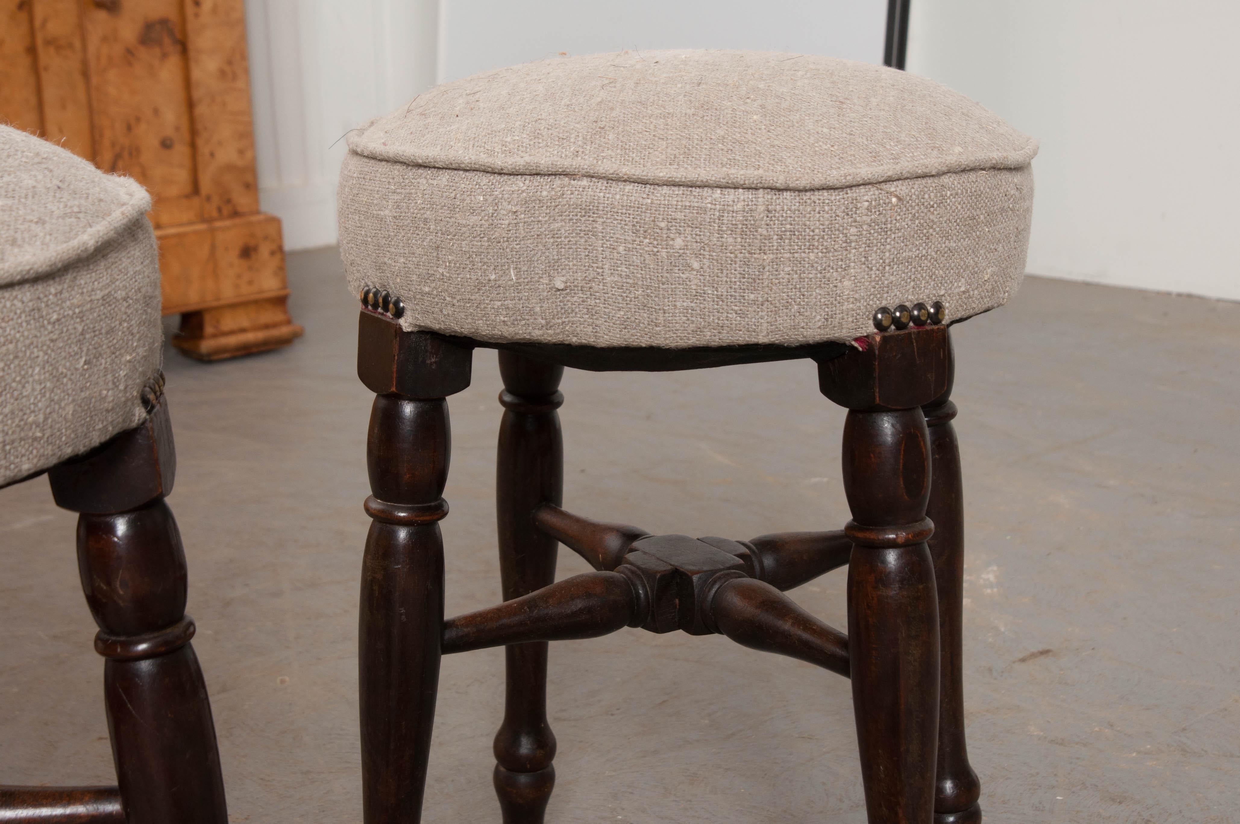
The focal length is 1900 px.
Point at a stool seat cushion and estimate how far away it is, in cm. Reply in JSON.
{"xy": [686, 200], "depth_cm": 98.4}
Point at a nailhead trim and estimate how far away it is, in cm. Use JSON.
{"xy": [909, 315], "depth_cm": 102.9}
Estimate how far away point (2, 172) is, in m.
0.918
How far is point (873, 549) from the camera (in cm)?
107.2
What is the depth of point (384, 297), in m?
1.108
